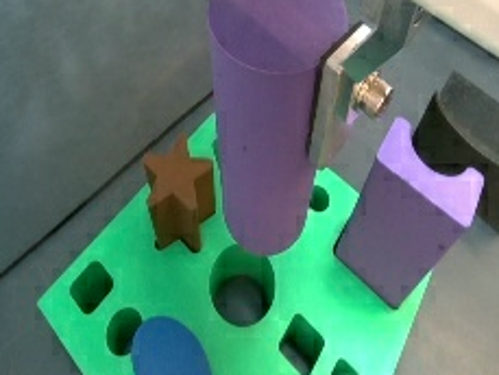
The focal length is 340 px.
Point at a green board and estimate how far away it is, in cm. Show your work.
Position in the image: (345, 345)
Opposite edges: (40, 305), (419, 305)
Apparent size = 419 - 40 = 379 px
Physical size ≈ 29.5 cm
Distance from the camera = focal length · physical size / apparent size = 340 · 29.5 / 379 = 26.5 cm
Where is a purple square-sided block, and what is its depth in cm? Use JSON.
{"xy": [408, 216], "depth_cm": 21.4}
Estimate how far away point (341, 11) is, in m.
0.12
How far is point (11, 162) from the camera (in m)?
0.31
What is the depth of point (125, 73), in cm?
36.6
